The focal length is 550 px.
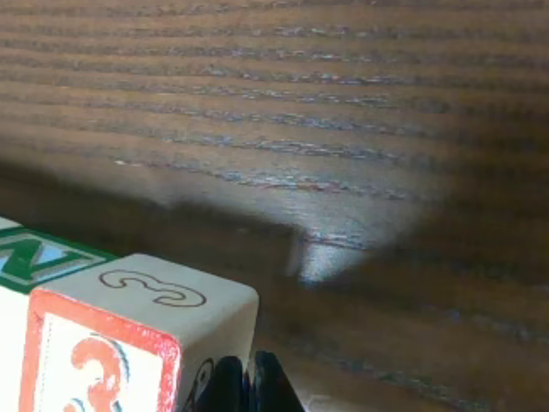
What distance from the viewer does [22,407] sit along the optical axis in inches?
3.38

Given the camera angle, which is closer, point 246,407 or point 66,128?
point 246,407

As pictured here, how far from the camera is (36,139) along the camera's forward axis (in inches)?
4.76

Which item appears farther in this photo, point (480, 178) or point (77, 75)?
point (77, 75)

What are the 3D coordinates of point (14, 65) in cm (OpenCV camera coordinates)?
(-5.9, -3.2, 12.1)

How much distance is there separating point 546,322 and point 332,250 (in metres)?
0.04

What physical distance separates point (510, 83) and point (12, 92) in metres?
0.10

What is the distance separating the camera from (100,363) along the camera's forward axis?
3.17 inches

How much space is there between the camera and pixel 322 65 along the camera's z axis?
0.10 meters

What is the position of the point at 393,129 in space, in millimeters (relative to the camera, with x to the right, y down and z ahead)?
(20, -13, 95)

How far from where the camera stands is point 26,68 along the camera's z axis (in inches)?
4.72

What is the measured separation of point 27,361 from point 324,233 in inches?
2.13

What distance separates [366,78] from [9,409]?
0.08 m

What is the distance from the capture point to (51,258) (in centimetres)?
10.2

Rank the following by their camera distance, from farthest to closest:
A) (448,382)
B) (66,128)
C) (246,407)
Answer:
(66,128)
(448,382)
(246,407)

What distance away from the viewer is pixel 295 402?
0.246 feet

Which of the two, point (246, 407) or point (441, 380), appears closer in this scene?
point (246, 407)

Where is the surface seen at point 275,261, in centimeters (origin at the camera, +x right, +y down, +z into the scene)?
(0.0, 1.1, 10.4)

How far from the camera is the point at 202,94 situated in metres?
0.11

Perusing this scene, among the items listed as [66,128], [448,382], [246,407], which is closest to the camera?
[246,407]

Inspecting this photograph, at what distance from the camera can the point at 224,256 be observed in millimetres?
108

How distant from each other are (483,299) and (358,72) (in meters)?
0.04

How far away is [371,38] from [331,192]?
27 millimetres
